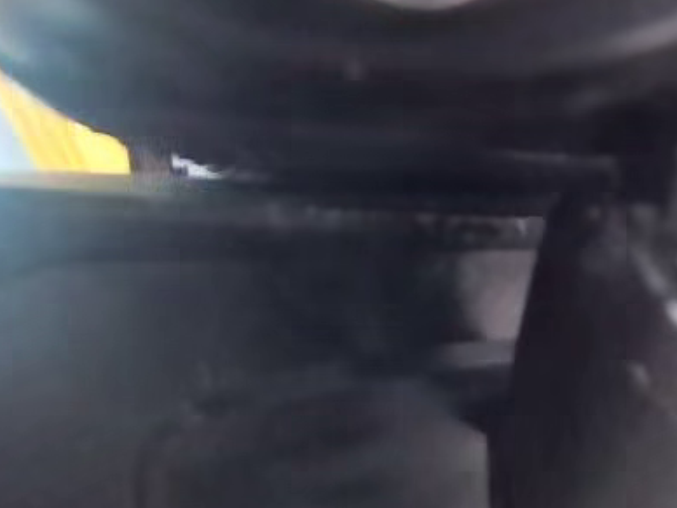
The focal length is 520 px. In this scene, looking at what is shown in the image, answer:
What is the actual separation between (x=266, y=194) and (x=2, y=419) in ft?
0.160

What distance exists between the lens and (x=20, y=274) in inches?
3.15

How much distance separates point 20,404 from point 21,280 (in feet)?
0.058

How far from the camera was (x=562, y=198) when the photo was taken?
6.1 cm

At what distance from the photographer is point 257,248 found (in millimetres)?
80

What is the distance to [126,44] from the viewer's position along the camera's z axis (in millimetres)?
53

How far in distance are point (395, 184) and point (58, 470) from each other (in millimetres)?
64

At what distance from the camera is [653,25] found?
0.138ft

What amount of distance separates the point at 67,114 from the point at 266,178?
0.023 metres

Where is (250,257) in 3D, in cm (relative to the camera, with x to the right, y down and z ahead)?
(-1.2, 0.1, 8.0)

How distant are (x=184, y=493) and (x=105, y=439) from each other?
0.048 feet

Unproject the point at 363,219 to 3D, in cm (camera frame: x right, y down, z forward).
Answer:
(0.4, -0.5, 7.8)

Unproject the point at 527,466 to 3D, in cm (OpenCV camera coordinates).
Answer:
(2.5, 2.8, 6.4)

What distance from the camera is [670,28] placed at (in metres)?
0.042

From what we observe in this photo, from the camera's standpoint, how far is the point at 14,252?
0.079m

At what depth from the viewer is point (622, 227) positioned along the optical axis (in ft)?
0.162

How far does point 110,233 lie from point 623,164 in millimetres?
67

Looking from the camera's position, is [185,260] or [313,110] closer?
[313,110]

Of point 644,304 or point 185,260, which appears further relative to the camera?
point 185,260

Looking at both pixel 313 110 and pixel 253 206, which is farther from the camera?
pixel 253 206

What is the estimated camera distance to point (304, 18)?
0.048 meters
